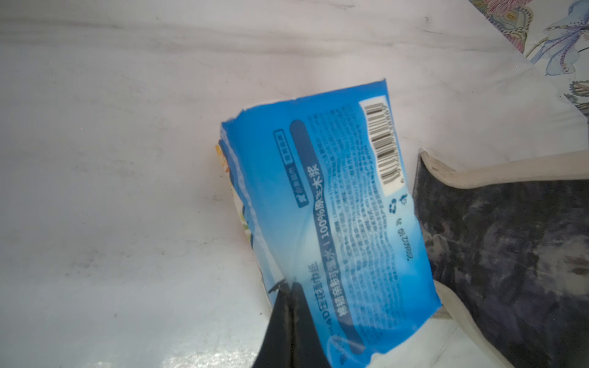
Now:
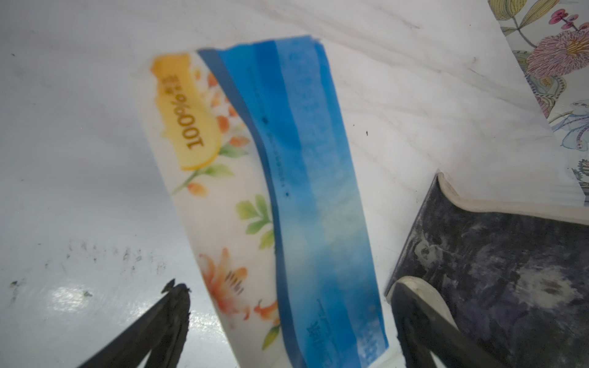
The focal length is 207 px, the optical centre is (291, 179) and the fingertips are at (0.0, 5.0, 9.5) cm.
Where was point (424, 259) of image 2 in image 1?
[430, 252]
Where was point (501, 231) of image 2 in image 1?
[505, 204]
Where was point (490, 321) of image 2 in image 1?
[517, 320]
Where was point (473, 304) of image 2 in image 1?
[494, 300]
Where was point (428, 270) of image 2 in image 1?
[437, 265]
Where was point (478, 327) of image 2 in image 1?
[506, 327]
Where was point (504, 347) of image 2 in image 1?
[541, 351]
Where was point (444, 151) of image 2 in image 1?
[421, 126]
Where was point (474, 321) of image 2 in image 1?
[500, 321]
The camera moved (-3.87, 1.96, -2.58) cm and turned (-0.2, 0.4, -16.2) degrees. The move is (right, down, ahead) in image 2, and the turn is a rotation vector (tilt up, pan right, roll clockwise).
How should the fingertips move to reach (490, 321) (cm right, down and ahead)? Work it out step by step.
In image 1: (517, 320)
Lens distortion: small
Corrected for the turn = (517, 320) rotated by (0.2, -0.4, 16.2) degrees = (466, 375)
Shift in y = 375 - 321 = 54 px
Pixels from centre = 375 - 179 = 196 px
Depth = (focal length * move down - pixels from centre * move ahead) / shift = (207 * 1.96 - 196 * (-2.58)) / 54 = (405.72 - (-505.68)) / 54 = 911.4 / 54 = 16.9 cm
Right of the camera ~ 16.3 cm
Down from the camera ~ 10.9 cm
From the fingertips = (right, down, depth) - fingertips = (16.3, 10.9, 16.9) - (0.0, 5.0, 9.5) = (16.3, 5.9, 7.4) cm
Would closing now pinch that exact spot? no
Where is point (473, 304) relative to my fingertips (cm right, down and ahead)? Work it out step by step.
In image 1: (494, 300)
Lens distortion: small
Corrected for the turn = (494, 300) rotated by (0.2, -0.4, 16.2) degrees = (449, 349)
Shift in y = 349 - 304 = 45 px
Pixels from centre = 349 - 179 = 170 px
Depth = (focal length * move down - pixels from centre * move ahead) / shift = (207 * 1.96 - 170 * (-2.58)) / 45 = (405.72 - (-438.6)) / 45 = 844.32 / 45 = 18.8 cm
Right of the camera ~ 16.6 cm
Down from the camera ~ 10.6 cm
From the fingertips = (right, down, depth) - fingertips = (16.6, 10.6, 18.8) - (0.0, 5.0, 9.5) = (16.6, 5.6, 9.3) cm
Would closing now pinch that exact spot? no
